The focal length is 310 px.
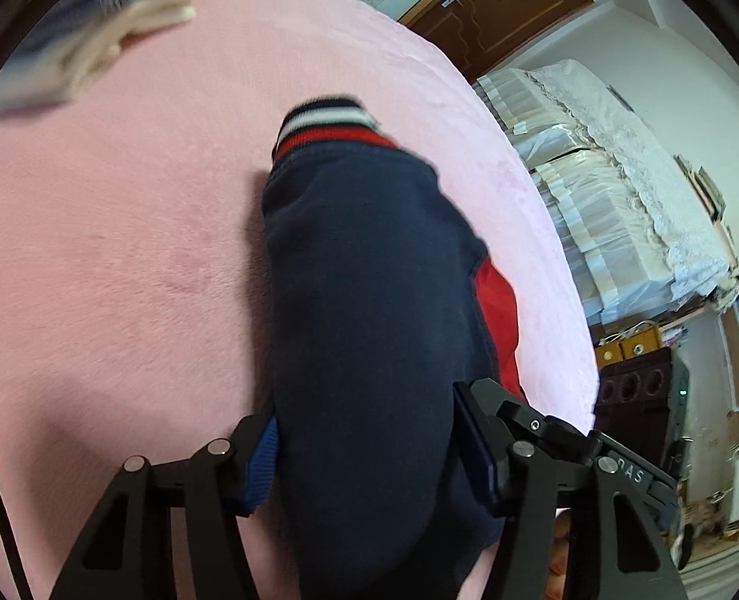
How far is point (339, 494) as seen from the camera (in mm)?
73

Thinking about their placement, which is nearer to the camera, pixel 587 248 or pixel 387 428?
pixel 387 428

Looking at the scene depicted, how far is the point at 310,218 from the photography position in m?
0.11

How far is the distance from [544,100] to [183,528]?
1.82 meters

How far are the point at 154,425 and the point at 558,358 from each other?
1.324 feet

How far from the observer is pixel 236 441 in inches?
2.96

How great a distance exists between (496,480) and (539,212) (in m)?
0.63

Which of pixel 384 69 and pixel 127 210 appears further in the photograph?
pixel 384 69

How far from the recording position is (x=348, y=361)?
0.290 feet

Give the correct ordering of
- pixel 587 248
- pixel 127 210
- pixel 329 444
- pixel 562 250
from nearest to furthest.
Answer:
pixel 329 444 → pixel 127 210 → pixel 562 250 → pixel 587 248

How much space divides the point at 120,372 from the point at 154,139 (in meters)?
0.13

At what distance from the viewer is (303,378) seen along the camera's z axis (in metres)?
0.09

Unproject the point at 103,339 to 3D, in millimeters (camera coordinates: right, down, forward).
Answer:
(-99, 13, 82)

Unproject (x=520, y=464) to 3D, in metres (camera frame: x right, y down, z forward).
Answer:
(0.038, 0.041, 0.062)

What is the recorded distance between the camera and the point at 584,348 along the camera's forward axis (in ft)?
1.46

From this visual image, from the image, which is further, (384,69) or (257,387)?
(384,69)

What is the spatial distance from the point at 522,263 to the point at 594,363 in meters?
0.32

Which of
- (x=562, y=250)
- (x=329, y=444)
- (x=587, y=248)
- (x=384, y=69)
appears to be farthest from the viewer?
(x=587, y=248)

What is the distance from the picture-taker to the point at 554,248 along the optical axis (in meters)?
0.52

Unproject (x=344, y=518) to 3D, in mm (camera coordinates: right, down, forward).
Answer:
(-7, 60, 69)

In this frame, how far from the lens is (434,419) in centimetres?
8.6

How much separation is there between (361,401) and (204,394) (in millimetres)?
62

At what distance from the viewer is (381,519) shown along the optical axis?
0.07 m
